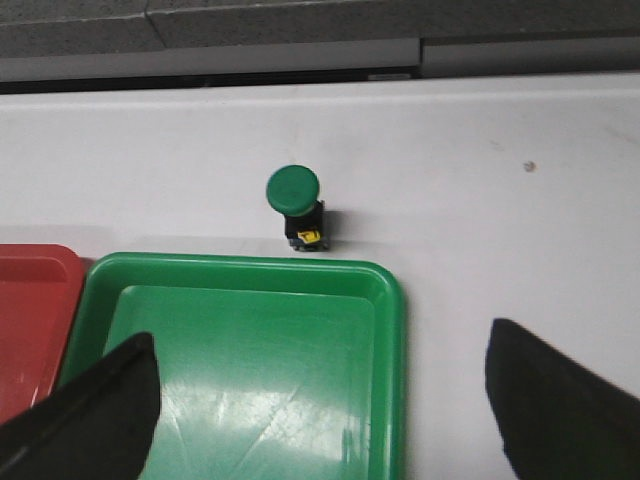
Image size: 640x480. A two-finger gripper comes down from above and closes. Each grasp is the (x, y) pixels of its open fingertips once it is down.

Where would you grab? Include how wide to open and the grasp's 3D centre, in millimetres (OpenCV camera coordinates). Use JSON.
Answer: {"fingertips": [[263, 224], [338, 195]], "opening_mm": 60, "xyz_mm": [-12, -14, 367]}

